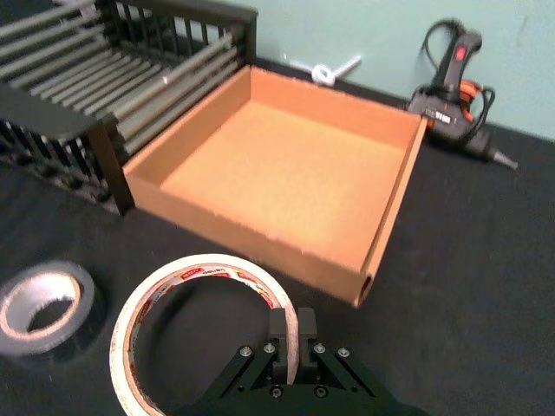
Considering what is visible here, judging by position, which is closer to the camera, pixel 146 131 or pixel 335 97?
pixel 146 131

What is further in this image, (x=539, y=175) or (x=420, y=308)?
(x=539, y=175)

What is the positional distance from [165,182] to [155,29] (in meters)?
0.24

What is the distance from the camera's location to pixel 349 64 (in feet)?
1.41

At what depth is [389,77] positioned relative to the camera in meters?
0.42

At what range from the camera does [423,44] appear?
38.0 cm

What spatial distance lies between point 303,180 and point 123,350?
0.671 ft

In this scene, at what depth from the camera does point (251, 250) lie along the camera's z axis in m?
0.25

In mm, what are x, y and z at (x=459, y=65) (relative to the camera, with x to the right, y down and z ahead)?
(180, -148, 339)

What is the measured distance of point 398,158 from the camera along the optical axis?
1.141 ft

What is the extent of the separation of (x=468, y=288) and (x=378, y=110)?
18.8 centimetres

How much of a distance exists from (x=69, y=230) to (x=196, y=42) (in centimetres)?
28.1

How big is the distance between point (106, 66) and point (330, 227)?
14.11 inches

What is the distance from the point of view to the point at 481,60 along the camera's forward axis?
363 millimetres

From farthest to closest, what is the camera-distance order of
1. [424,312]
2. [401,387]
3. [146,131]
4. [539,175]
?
1. [539,175]
2. [146,131]
3. [424,312]
4. [401,387]

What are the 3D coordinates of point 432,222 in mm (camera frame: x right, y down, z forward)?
(131, 8, 292)

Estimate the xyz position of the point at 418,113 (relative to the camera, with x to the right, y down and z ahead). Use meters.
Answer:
(0.142, -0.101, 0.347)

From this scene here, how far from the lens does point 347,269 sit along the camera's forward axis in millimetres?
215

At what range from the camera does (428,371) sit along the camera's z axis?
0.687ft

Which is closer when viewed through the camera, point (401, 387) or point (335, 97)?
point (401, 387)

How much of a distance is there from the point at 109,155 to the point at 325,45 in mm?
317

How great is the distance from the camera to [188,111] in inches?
12.69

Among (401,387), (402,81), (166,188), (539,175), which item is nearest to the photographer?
(401,387)
